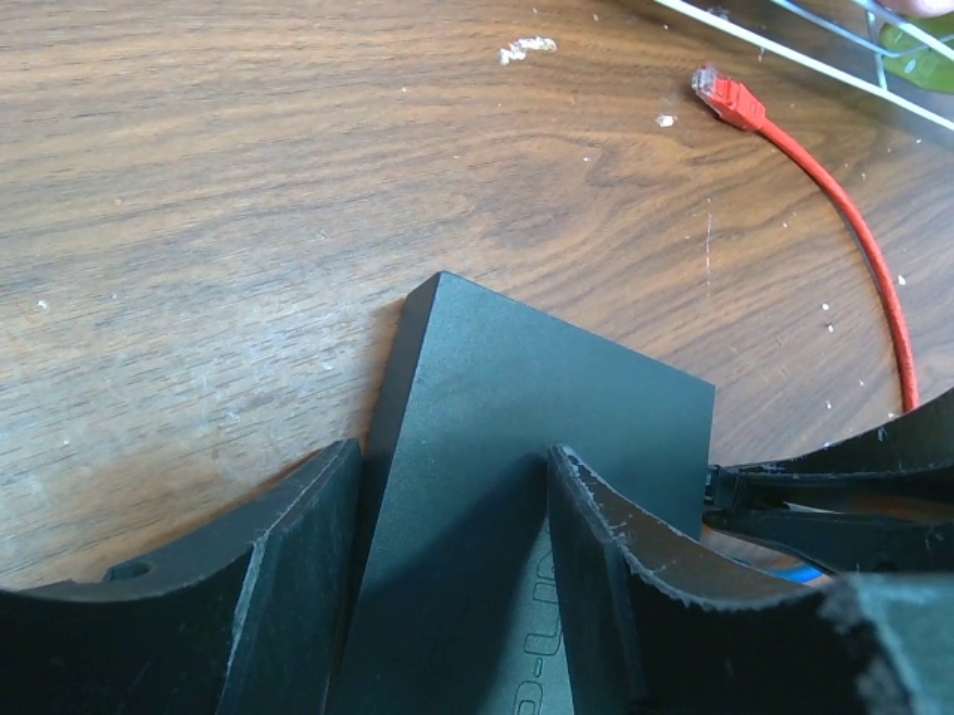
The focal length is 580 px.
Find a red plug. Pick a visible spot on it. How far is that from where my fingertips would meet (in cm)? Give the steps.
Where the fingertips would meet: pixel (454, 458), depth ≈ 14.8 cm
Red plug: pixel (726, 96), depth ≈ 24.7 cm
Ahead = object depth - fingertip depth = 24.7 - 14.8 = 9.9 cm
Right of the fingertips ≈ 11.1 cm
Down from the fingertips ≈ -13.9 cm
Total distance = √(ahead² + right² + down²) = √(9.9² + 11.1² + (-13.9)²) = 20.4 cm
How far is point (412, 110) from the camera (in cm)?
18.0
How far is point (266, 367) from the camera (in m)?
0.15
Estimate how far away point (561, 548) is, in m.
0.13
